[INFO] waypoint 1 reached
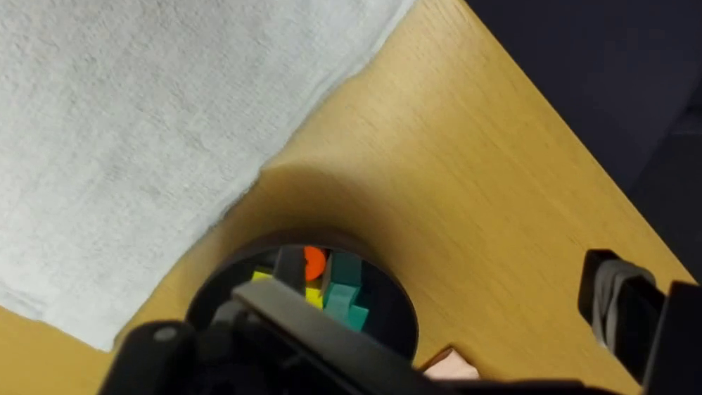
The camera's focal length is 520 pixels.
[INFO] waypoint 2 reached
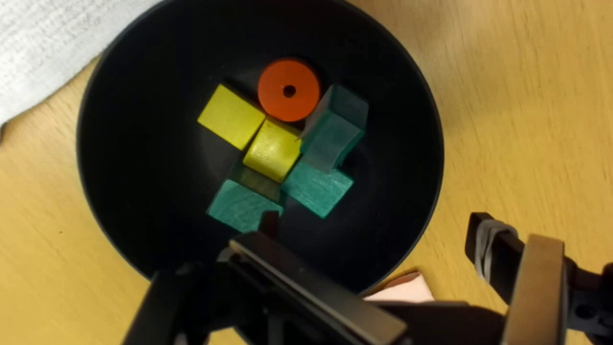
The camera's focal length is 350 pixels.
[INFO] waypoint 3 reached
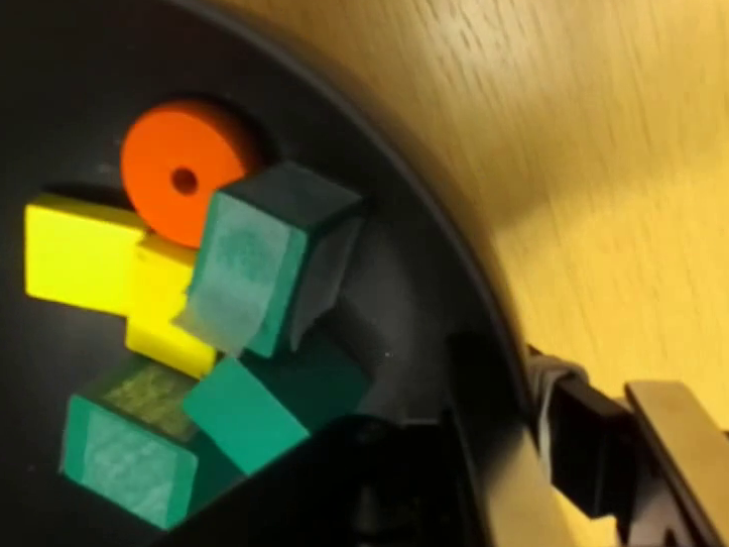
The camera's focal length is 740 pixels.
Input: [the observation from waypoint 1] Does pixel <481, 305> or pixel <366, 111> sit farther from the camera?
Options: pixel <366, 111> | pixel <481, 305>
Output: pixel <481, 305>
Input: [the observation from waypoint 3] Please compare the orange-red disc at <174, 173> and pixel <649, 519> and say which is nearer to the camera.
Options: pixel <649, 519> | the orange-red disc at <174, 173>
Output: pixel <649, 519>
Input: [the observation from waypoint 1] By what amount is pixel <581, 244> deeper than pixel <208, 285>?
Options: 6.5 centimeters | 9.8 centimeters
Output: 6.5 centimeters
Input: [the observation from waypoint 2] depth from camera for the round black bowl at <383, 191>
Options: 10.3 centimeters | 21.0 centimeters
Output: 21.0 centimeters
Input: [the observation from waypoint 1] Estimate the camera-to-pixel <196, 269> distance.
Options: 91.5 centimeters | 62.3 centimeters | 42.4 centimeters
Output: 42.4 centimeters
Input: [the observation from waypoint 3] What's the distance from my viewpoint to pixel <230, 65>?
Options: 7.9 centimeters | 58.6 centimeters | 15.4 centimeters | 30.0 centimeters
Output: 15.4 centimeters
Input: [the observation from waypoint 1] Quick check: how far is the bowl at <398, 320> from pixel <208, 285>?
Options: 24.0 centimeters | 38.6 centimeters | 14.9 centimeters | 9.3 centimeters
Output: 14.9 centimeters
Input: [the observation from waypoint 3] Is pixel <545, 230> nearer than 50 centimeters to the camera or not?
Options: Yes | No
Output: Yes
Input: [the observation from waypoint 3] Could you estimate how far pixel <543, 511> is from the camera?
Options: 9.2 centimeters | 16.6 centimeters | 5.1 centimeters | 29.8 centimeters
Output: 9.2 centimeters
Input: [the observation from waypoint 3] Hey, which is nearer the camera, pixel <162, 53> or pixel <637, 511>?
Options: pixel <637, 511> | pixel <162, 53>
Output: pixel <637, 511>
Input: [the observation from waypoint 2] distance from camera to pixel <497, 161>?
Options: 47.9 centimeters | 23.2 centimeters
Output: 23.2 centimeters
